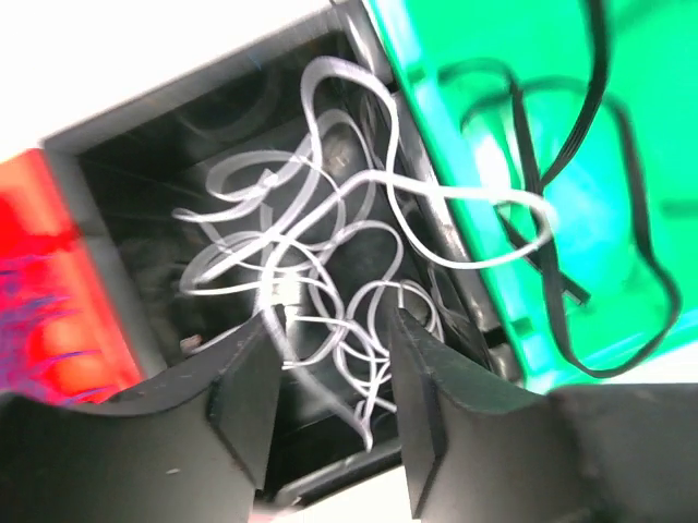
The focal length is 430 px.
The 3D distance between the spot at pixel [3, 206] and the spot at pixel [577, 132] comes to 9.4 inches.
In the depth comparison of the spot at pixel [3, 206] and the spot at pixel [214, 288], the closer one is the spot at pixel [3, 206].
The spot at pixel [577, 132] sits 8.0 inches from the camera.
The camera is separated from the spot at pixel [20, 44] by 8.5 inches.
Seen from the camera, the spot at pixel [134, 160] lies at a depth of 6.7 inches.
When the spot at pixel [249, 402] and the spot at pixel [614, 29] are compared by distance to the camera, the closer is the spot at pixel [249, 402].
